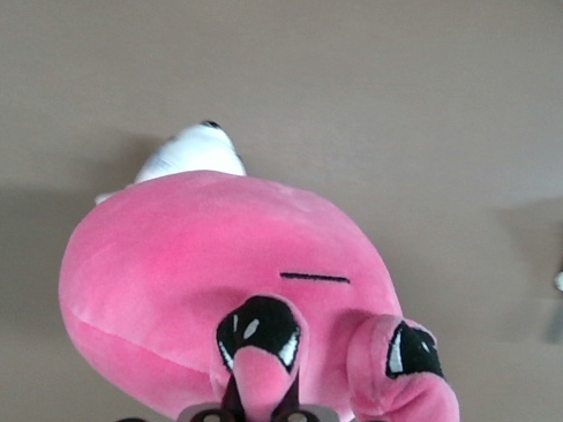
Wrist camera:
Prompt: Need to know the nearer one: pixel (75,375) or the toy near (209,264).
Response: The toy near (209,264).

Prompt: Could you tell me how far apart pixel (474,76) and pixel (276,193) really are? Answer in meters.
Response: 0.605 meters.

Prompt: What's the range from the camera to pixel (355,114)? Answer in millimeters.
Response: 619 millimeters.

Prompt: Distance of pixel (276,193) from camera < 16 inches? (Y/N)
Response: Y.

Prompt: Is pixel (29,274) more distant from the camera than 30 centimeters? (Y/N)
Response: Y.

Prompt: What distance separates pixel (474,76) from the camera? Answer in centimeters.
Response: 68.3 centimeters.

